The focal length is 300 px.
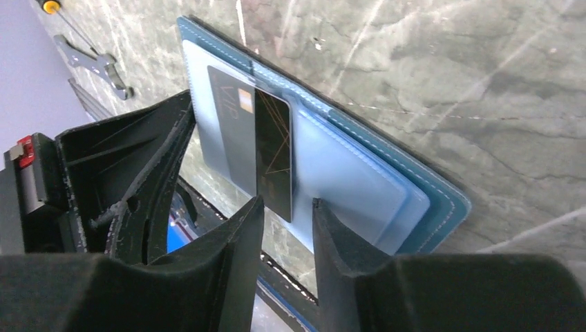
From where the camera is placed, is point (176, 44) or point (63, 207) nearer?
point (63, 207)

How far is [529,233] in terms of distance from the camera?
8.8 cm

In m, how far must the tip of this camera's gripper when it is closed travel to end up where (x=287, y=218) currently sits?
0.030

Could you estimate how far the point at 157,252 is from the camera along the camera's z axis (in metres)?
0.170

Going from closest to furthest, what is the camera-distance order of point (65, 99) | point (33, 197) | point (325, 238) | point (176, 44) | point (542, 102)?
point (542, 102) → point (325, 238) → point (33, 197) → point (176, 44) → point (65, 99)

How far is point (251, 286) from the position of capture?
102 mm

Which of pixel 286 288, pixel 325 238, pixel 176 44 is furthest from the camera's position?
pixel 286 288

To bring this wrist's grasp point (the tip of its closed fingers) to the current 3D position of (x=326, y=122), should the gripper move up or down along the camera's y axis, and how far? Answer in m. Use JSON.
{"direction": "up", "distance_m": 0.035}

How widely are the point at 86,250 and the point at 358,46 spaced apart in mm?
145

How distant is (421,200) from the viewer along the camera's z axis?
103 millimetres

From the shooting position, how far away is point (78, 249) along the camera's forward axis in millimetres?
136

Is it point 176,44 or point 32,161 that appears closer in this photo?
point 32,161

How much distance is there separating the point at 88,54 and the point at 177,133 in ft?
0.886

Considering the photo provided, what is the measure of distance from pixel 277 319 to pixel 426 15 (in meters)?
0.376

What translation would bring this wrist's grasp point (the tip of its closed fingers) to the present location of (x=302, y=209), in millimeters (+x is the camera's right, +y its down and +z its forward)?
(8, 6, 12)

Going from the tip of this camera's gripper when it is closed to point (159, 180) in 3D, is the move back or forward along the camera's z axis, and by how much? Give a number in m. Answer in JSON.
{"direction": "forward", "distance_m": 0.022}

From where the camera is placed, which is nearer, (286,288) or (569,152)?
(569,152)

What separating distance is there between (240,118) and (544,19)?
0.123 m

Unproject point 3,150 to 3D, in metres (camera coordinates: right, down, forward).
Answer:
(-0.521, -0.025, 0.524)

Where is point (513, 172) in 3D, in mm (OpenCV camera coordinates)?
(60, 2, 82)

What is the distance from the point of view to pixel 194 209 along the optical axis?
14.85 inches

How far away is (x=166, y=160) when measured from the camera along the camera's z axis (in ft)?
0.572

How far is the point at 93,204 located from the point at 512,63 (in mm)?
189

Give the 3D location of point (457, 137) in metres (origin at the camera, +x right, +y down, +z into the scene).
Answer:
(0.047, -0.008, 0.089)

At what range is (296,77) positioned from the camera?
0.123 meters

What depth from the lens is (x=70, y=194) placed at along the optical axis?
15.1 centimetres

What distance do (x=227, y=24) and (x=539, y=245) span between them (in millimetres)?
145
